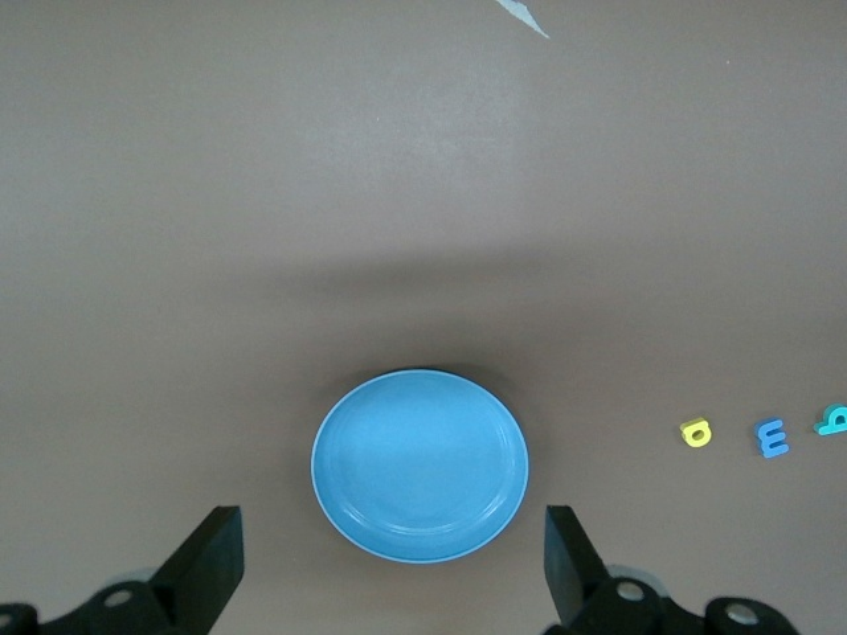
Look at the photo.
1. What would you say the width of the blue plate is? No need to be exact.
Just about 197 millimetres.
